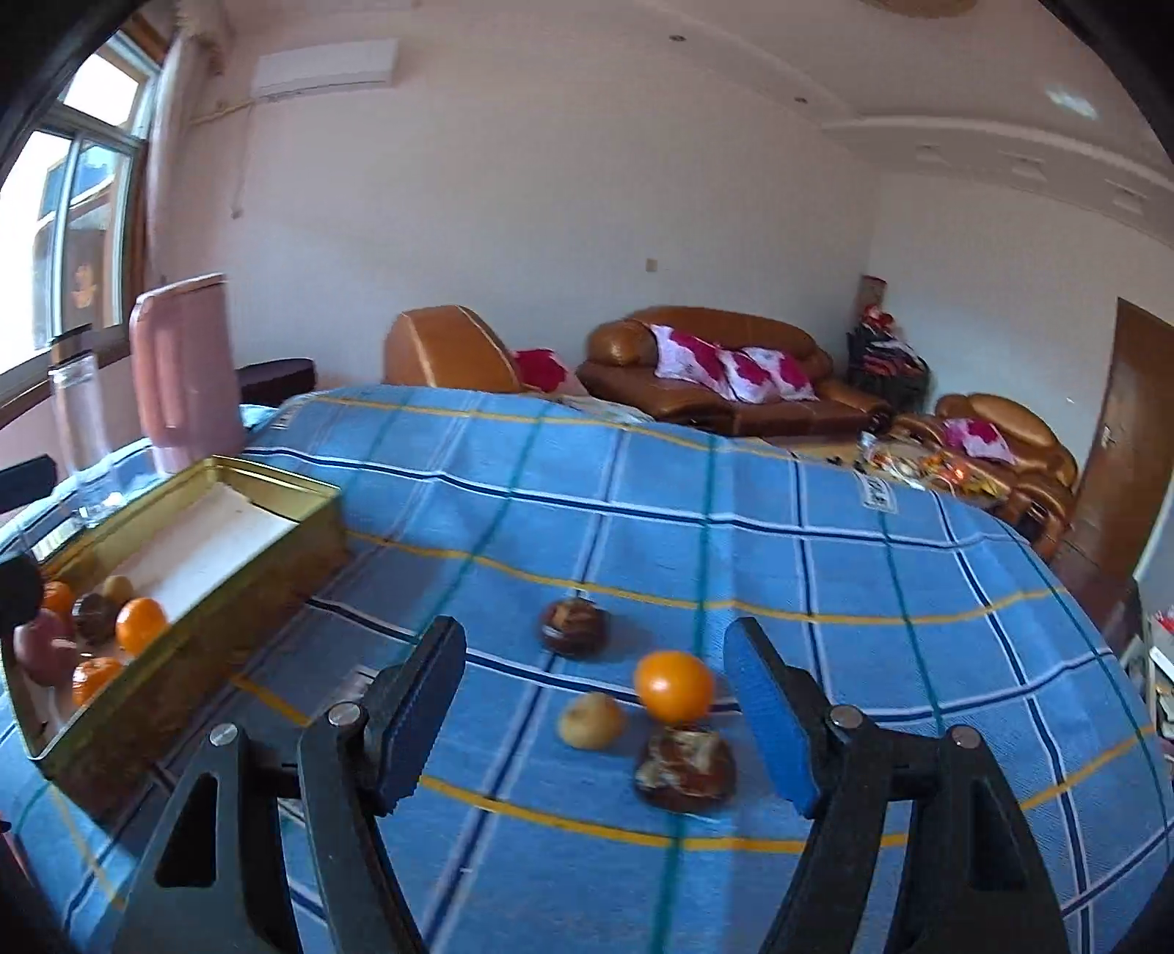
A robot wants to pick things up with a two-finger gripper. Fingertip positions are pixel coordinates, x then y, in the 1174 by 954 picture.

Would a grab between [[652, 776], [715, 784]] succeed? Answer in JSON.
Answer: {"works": false, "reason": "too_narrow"}

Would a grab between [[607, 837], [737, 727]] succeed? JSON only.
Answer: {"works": true}

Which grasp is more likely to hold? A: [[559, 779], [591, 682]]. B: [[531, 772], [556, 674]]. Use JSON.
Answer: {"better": "A", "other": "slips"}

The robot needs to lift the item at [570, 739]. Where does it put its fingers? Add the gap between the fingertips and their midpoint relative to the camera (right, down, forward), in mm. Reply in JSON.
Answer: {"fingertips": [[588, 788], [591, 680]], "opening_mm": 61, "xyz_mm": [-1, 103, 188]}

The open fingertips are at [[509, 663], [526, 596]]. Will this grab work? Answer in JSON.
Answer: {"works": false, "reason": "misses"}

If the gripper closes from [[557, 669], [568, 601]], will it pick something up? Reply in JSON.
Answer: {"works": true}

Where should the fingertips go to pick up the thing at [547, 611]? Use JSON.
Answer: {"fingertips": [[513, 619], [635, 633]]}

